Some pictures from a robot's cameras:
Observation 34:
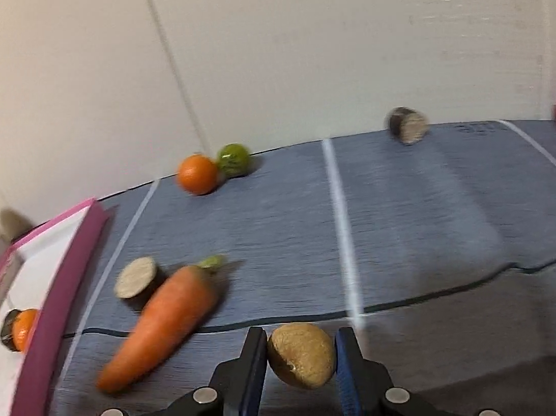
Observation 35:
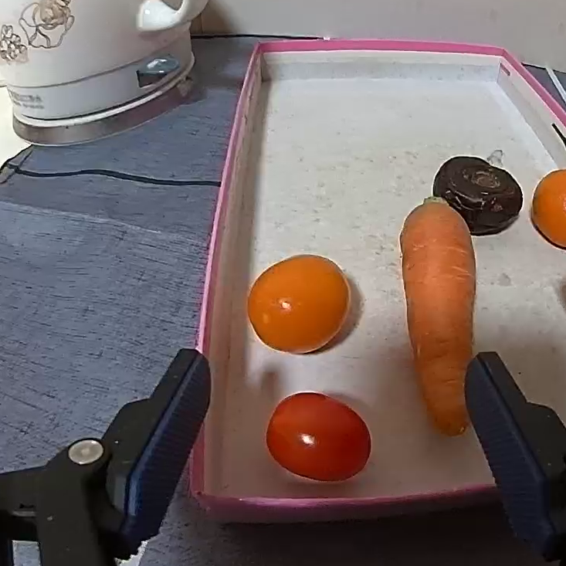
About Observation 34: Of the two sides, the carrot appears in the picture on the left.
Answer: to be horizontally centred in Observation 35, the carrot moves left.
